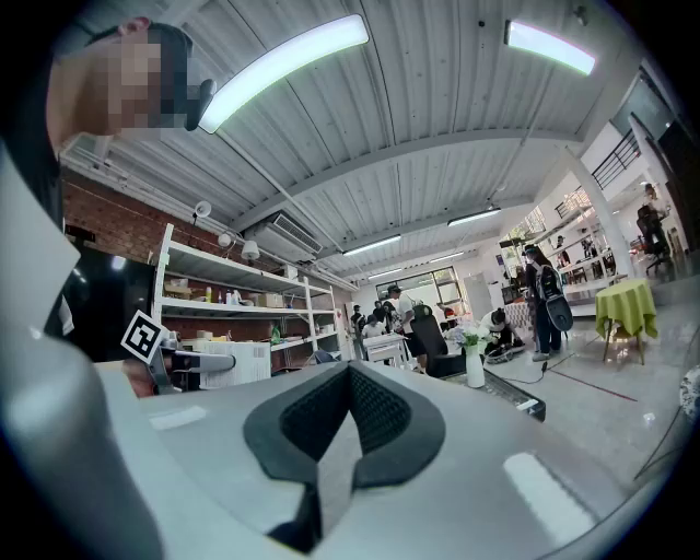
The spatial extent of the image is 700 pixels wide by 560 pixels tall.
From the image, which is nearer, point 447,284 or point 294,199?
point 294,199

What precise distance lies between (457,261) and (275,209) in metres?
5.721

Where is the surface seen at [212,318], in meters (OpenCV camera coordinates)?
(-1.579, 0.448, 1.539)

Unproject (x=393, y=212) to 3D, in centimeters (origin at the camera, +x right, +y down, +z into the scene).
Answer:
(76.6, -122.5, 285.9)

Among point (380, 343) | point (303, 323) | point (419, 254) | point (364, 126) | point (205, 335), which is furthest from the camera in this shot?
point (419, 254)

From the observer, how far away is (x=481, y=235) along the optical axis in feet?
13.753

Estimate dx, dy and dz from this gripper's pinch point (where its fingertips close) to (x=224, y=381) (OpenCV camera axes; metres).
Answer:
(-0.207, 0.119, 0.106)

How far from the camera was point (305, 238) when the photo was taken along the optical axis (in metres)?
2.722

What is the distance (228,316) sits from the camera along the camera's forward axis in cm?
165.3

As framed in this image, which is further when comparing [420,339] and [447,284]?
[447,284]

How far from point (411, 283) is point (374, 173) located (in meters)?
4.199

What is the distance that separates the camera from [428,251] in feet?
15.522

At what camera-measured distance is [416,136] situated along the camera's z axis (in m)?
1.431

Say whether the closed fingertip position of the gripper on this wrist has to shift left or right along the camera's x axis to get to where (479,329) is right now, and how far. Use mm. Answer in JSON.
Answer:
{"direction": "right", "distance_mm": 643}

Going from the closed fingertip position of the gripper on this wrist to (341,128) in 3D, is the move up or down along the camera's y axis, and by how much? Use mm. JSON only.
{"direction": "up", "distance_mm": 1530}

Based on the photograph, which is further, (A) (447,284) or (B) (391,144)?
(A) (447,284)

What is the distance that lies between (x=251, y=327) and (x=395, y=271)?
4540 mm

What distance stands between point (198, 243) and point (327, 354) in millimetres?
2416

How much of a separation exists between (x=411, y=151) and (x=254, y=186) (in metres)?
1.873

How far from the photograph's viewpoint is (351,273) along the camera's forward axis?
17.292 feet

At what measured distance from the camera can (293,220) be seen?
2.500 meters

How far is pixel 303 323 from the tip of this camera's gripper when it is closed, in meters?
3.255

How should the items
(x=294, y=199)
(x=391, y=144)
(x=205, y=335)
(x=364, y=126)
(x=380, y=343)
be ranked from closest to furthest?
(x=205, y=335), (x=364, y=126), (x=391, y=144), (x=294, y=199), (x=380, y=343)

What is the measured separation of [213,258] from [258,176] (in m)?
1.097

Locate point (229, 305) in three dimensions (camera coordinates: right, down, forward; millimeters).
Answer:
(-1085, 232, 1268)

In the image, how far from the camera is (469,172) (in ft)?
6.457

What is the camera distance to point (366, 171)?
1653 millimetres
